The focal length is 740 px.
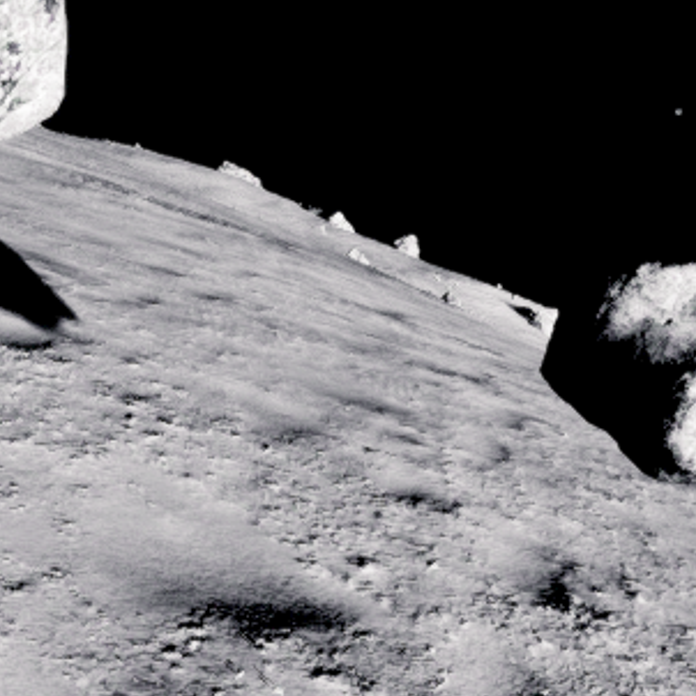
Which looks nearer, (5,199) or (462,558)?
(462,558)

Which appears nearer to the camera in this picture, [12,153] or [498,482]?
[498,482]

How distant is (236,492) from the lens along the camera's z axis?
4.65m

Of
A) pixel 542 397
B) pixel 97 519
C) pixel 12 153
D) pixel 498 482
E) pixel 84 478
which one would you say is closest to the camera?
pixel 97 519

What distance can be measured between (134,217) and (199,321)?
20.7 ft

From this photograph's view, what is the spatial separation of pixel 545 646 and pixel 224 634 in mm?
2035

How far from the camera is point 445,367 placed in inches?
444

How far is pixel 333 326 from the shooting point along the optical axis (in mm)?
11061

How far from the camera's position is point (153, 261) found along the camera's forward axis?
10486 mm

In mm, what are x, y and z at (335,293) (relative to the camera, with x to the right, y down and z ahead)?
(-324, -1052, 13797)

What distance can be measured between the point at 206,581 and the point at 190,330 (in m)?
4.42

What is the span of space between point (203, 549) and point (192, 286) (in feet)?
21.2

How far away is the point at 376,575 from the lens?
4.43 meters

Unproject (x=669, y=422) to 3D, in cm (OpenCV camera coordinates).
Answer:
(76, 17, 196)

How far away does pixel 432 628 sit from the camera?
4148mm

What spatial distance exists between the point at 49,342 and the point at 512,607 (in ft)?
12.6

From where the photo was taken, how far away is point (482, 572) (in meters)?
5.07

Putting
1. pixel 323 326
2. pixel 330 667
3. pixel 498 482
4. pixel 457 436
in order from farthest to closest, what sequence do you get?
1. pixel 323 326
2. pixel 457 436
3. pixel 498 482
4. pixel 330 667

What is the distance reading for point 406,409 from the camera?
810 cm

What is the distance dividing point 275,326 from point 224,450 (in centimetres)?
447

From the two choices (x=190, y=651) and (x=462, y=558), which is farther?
(x=462, y=558)

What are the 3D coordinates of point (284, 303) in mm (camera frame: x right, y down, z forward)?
(-1036, -721, 11261)

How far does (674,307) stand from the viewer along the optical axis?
7.10ft
